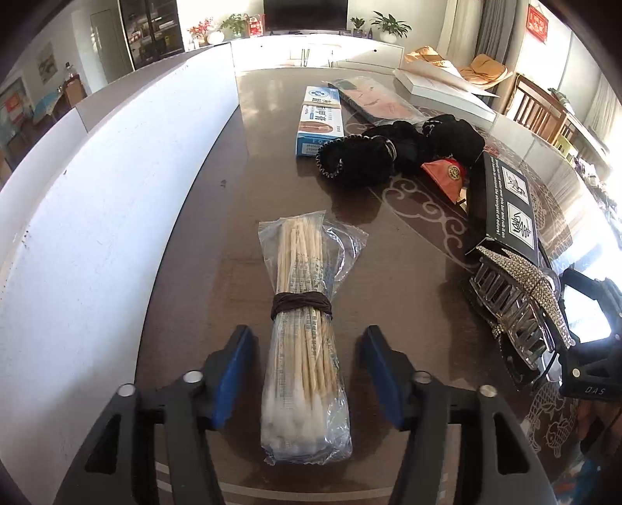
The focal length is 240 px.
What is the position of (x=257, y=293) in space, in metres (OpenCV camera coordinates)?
(-0.029, 0.015, 0.145)

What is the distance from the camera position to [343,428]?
8.2cm

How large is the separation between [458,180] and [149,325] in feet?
0.90

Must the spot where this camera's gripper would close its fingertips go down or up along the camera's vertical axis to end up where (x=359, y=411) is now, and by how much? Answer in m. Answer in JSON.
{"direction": "down", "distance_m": 0.043}

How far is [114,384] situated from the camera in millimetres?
91

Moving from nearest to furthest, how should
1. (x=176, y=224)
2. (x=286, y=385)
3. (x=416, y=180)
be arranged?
(x=286, y=385), (x=176, y=224), (x=416, y=180)

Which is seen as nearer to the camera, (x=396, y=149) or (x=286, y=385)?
(x=286, y=385)

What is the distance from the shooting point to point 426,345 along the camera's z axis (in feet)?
0.42

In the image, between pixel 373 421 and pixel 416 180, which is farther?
pixel 416 180

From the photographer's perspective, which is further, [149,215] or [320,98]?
[320,98]

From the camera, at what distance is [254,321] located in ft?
0.45

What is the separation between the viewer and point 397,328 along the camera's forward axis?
135mm

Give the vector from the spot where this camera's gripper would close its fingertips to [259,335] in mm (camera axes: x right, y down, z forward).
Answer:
(-26, 3, 2)

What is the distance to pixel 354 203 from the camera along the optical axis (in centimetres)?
18.2

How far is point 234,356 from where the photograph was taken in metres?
0.09

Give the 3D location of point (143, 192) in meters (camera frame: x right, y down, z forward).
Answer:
(-0.104, -0.049, 0.123)

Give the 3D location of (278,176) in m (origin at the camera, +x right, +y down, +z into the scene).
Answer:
(-0.023, -0.081, 0.197)

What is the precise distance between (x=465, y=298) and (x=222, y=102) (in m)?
0.32

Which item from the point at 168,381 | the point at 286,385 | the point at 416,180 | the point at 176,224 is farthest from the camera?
the point at 416,180

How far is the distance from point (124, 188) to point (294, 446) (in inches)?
6.15

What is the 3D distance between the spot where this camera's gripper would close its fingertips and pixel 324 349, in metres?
0.03

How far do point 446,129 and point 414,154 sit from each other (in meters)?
0.05

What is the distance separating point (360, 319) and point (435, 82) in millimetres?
530

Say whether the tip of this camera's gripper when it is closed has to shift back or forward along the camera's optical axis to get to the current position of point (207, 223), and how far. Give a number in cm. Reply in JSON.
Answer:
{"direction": "forward", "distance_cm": 4.1}

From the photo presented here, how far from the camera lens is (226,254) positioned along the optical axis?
0.16 meters

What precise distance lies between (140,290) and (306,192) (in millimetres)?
144

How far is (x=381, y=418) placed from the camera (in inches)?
4.32
